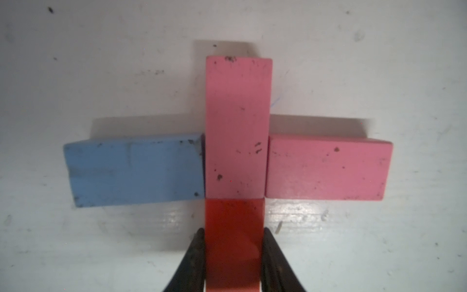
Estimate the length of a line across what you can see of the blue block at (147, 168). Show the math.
Physical size ≈ 5.9 cm
Opposite edges: (68, 174), (203, 165)
Size in pixels = √((203 - 68)² + (174 - 165)²) = 135 px
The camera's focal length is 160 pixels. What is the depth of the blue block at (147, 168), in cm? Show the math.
Depth = focal length × physical size / size in pixels = 160 × 5.9 / 135 = 7.0 cm
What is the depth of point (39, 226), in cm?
8.9
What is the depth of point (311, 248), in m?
0.101
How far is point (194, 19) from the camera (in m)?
0.075
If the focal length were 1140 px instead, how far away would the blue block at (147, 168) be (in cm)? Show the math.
Depth = focal length × physical size / size in pixels = 1140 × 5.9 / 135 = 49.8 cm
